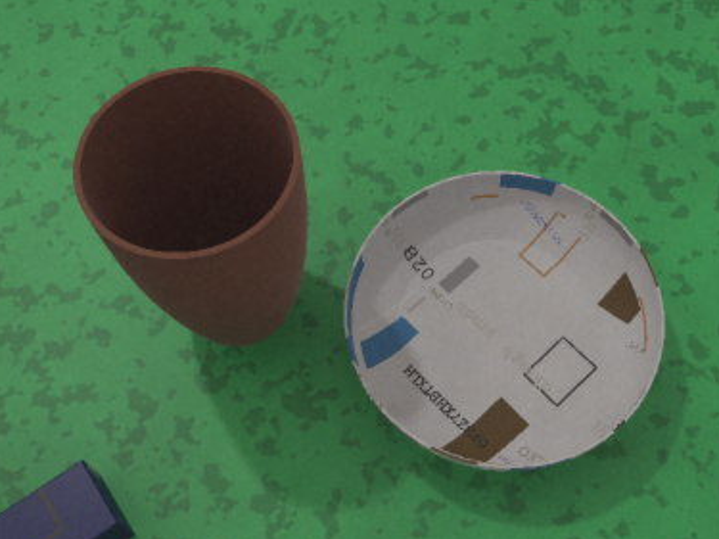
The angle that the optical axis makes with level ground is 65°.
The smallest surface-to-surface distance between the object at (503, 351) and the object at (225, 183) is 18 mm.
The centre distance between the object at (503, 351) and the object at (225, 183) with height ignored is 113 mm.
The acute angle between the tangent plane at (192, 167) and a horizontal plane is 84°.
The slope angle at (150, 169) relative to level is 86°.
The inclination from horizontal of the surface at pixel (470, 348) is 0°.
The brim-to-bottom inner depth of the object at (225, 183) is 114 mm.
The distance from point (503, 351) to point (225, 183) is 135 mm.
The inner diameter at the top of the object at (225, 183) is 71 mm.
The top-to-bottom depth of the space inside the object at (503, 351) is 26 mm.
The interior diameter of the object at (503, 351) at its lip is 126 mm.
